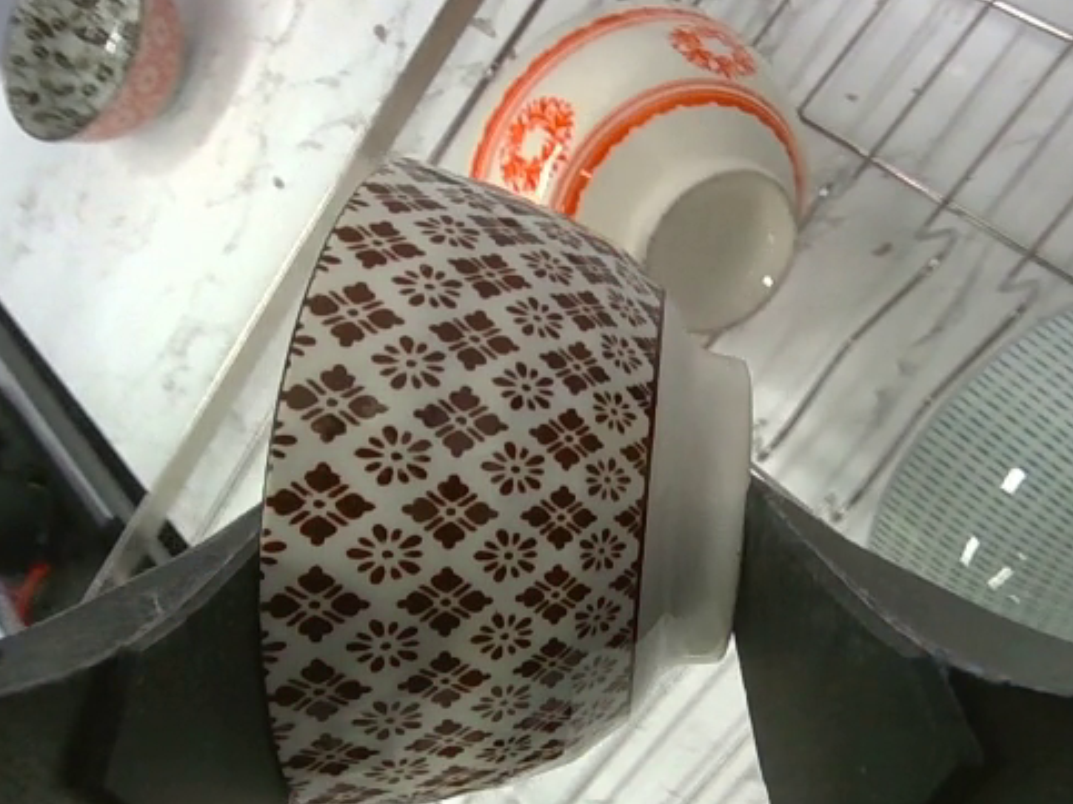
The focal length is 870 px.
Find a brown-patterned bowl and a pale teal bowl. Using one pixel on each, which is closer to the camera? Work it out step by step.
Brown-patterned bowl: at (474, 596), depth: about 10.6 cm
Pale teal bowl: at (1063, 507), depth: about 17.4 cm
Depths: 10.6 < 17.4
Closer: brown-patterned bowl
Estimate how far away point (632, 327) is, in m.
0.12
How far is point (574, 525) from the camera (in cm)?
10.9
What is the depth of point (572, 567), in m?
0.11
